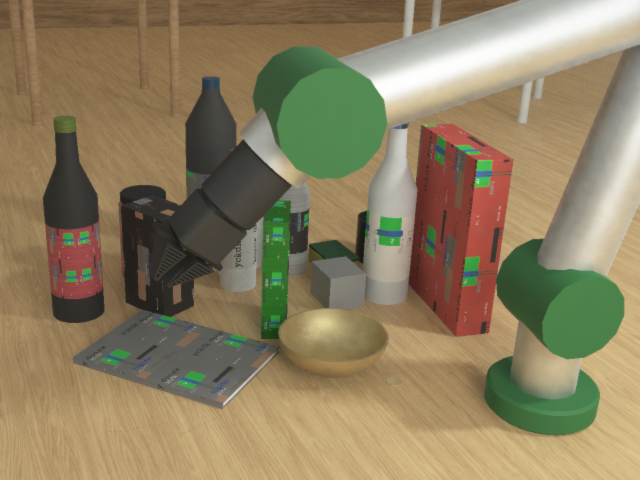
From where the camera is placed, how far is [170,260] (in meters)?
0.842

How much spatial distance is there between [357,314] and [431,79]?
0.464m

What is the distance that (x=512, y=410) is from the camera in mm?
1021

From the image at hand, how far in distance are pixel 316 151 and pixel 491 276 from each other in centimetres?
51.4

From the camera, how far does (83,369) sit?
1.106 meters

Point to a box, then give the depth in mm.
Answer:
(458, 226), 1200 mm

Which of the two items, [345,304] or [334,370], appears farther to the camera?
[345,304]

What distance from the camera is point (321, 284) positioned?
1305 millimetres

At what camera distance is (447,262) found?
1.245 m

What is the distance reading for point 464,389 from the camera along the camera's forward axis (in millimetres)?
1103

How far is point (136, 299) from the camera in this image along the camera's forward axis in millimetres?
1269

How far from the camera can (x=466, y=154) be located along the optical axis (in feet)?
3.807

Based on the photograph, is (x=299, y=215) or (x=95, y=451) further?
(x=299, y=215)

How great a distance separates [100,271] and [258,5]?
3.117 metres

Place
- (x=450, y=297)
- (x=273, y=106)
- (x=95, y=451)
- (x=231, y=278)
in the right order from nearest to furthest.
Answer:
1. (x=273, y=106)
2. (x=95, y=451)
3. (x=450, y=297)
4. (x=231, y=278)

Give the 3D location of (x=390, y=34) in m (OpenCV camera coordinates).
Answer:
(0.345, -1.007, 4.032)

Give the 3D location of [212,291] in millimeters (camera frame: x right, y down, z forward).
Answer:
(-175, 84, 1340)

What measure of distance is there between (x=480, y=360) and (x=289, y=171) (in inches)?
19.99
